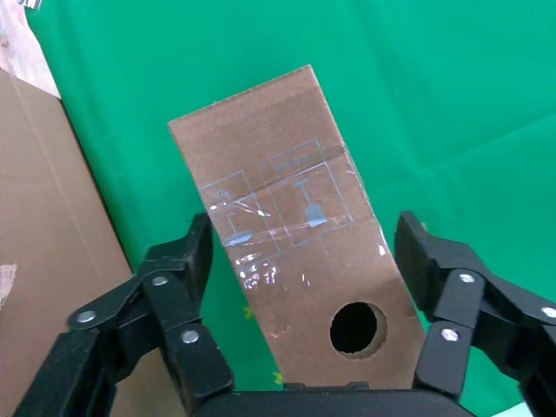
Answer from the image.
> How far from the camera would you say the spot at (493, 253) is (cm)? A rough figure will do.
32cm
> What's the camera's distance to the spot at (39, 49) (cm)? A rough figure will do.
29cm
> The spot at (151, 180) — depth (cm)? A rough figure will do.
29cm
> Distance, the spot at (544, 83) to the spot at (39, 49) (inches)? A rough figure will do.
16in
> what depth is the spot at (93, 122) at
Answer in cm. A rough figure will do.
29cm
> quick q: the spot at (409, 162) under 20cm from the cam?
no
